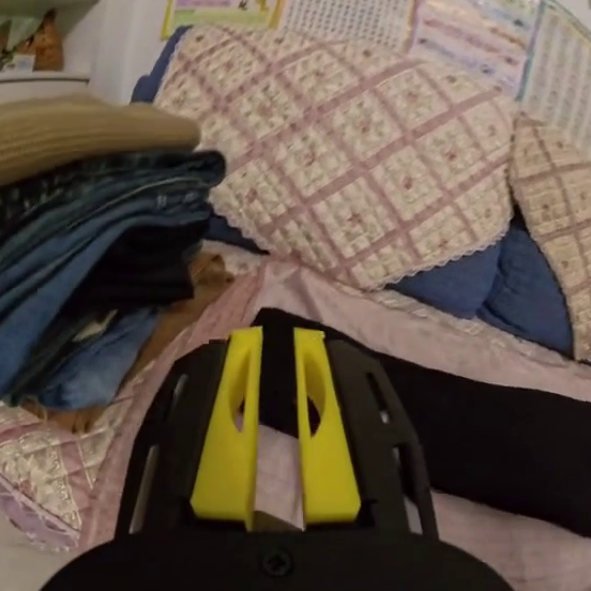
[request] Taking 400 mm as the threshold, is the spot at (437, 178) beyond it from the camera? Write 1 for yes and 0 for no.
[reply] 1
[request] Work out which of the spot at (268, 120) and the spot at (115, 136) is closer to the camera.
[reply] The spot at (115, 136).
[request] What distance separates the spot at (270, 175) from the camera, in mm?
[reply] 1001 mm.
